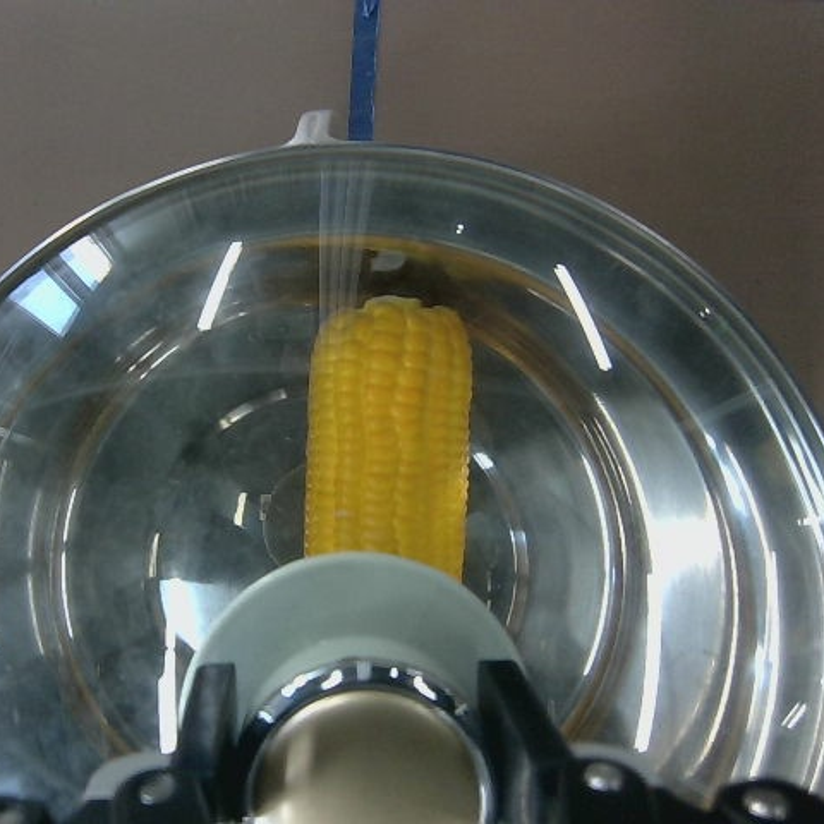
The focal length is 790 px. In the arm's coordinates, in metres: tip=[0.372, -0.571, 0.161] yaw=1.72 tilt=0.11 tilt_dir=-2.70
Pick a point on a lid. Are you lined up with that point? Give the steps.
Lid: at (88, 472)
Going straight down, the gripper lands at: (356, 704)
Offset right in the image: about -0.079 m
Offset up in the image: about 0.042 m
Image right, in the arm's axes = (cos(yaw), sin(yaw)) = (cos(1.72), sin(1.72)) = (-0.149, 0.989)
Image up, in the arm's axes = (-sin(yaw), cos(yaw)) = (-0.989, -0.149)
Move = offset right * image right + offset up * image up = -0.079 * (-0.149, 0.989) + 0.042 * (-0.989, -0.149) = (-0.030, -0.084) m
Goal = tip + move = (0.372, -0.571) + (-0.030, -0.084) = (0.342, -0.655) m
Distance to move = sqrt((-0.030)^2 + (-0.084)^2) = 0.089 m
Lined up (within 0.02 m)? 0.089 >= 0.02, so no
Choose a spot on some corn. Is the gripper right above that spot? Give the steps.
Corn: at (388, 404)
Going straight down, the gripper lands at: (356, 704)
Offset right in the image: about 0.013 m
Offset up in the image: about 0.062 m
Image right, in the arm's axes = (cos(yaw), sin(yaw)) = (cos(1.72), sin(1.72)) = (-0.149, 0.989)
Image up, in the arm's axes = (-sin(yaw), cos(yaw)) = (-0.989, -0.149)
Move = offset right * image right + offset up * image up = 0.013 * (-0.149, 0.989) + 0.062 * (-0.989, -0.149) = (-0.063, 0.004) m
Goal = tip + move = (0.372, -0.571) + (-0.063, 0.004) = (0.309, -0.567) m
Distance to move = sqrt((-0.063)^2 + 0.004^2) = 0.063 m
Lined up (within 0.02 m)? 0.063 >= 0.02, so no
